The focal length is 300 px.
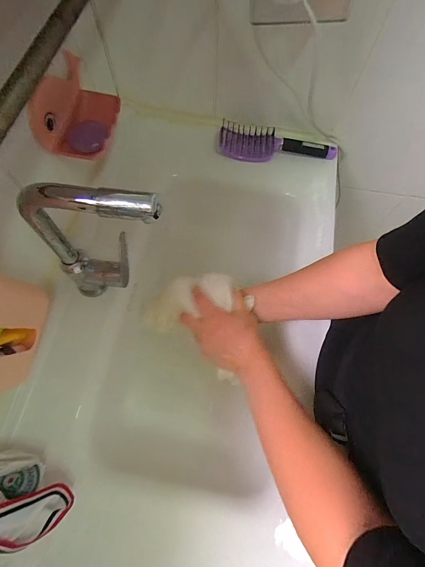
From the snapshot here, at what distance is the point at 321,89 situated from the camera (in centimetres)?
53.3

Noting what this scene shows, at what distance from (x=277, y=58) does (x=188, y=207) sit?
0.296 meters

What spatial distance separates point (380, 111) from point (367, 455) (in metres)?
0.595

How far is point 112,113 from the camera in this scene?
46.6cm

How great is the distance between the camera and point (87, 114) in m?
0.451

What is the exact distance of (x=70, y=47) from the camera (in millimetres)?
527

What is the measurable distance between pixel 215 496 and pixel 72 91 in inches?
24.71

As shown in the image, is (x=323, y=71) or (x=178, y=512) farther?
(x=323, y=71)

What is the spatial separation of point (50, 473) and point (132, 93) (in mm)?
689

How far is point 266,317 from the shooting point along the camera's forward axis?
457 millimetres

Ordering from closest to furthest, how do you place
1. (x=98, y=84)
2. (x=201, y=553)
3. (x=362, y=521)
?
(x=362, y=521)
(x=201, y=553)
(x=98, y=84)

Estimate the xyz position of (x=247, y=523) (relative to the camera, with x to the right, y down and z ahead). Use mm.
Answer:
(49, 332, 409)

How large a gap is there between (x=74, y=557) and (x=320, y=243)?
2.018 ft

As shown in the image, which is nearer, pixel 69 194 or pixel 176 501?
pixel 69 194

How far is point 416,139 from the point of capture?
0.612 metres

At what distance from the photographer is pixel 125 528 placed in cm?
40.8

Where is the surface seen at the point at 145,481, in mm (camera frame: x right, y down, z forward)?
(-97, 287, 429)

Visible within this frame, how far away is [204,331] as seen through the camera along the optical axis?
41.4 centimetres

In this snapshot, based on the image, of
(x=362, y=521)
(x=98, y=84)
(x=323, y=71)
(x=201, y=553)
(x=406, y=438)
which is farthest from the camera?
(x=98, y=84)

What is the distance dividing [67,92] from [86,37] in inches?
6.64

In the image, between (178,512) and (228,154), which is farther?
(228,154)

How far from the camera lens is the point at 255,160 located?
2.025 ft

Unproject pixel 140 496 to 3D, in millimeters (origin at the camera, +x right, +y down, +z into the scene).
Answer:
(-103, 305, 424)
